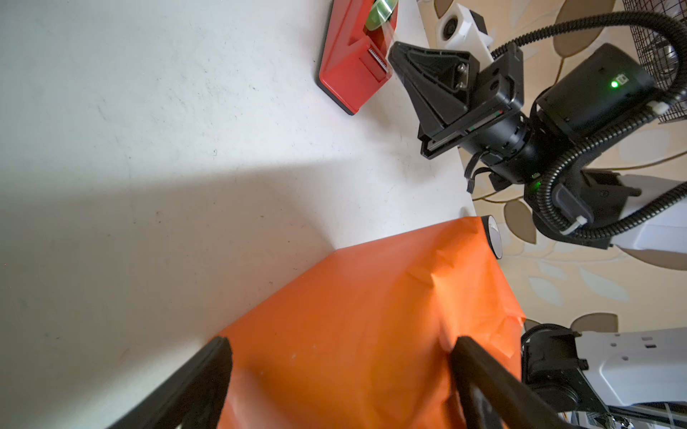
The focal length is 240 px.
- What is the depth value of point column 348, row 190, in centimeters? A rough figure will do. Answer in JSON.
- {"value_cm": 27}
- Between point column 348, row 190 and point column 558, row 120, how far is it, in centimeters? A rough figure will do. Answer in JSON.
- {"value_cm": 21}
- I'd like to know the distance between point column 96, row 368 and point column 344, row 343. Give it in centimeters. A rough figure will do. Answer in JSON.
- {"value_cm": 12}
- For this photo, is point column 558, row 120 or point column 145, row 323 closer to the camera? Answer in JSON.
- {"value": "point column 145, row 323"}
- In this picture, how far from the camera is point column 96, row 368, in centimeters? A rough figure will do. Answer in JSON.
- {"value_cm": 11}
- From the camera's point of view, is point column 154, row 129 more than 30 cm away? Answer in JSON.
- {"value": false}
